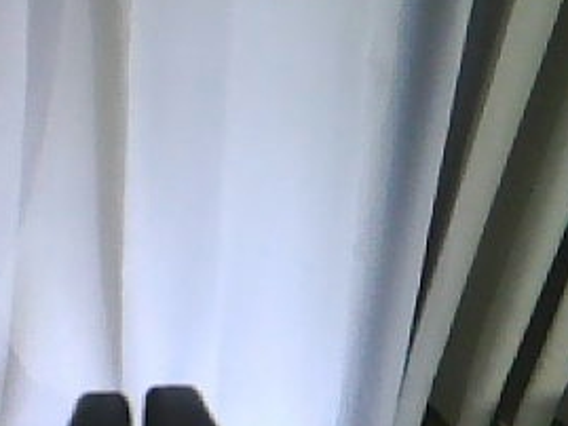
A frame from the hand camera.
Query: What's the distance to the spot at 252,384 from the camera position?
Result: 106.0 cm.
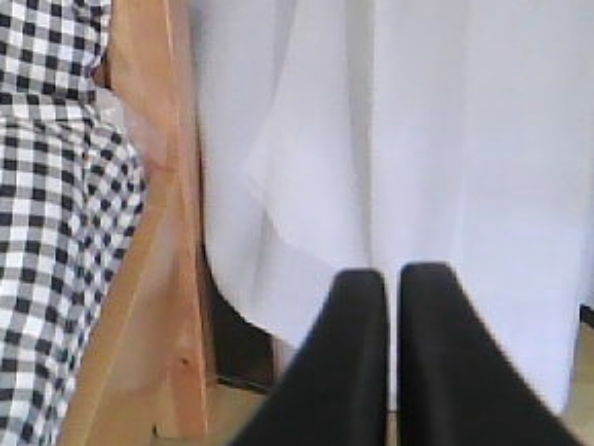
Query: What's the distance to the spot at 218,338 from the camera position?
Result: 122.2 cm.
